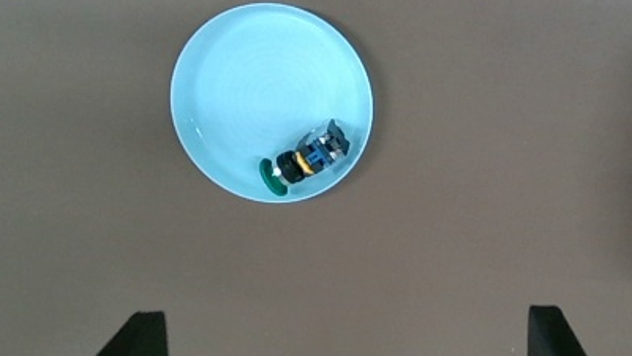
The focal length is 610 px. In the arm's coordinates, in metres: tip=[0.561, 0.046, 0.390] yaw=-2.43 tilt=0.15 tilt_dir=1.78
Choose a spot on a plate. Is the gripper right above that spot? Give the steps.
Plate: pixel (267, 70)
Where the gripper would land: (411, 60)
Offset right in the picture ≈ -0.131 m
Offset up in the picture ≈ -0.008 m
Picture right, in the arm's axes = (cos(yaw), sin(yaw)) = (cos(-2.43), sin(-2.43)) = (-0.757, -0.653)
Picture up, in the arm's axes = (-sin(yaw), cos(yaw)) = (0.653, -0.757)
Move = offset right × picture right + offset up × picture up = -0.131 × (-0.757, -0.653) + (-0.008) × (0.653, -0.757) = (0.094, 0.092) m
Target = tip + move = (0.561, 0.046) + (0.094, 0.092) = (0.655, 0.138) m
Length of the move = √(0.094² + 0.092²) = 0.132 m
Lined up (within 0.02 m)? 0.132 ≥ 0.02, so no
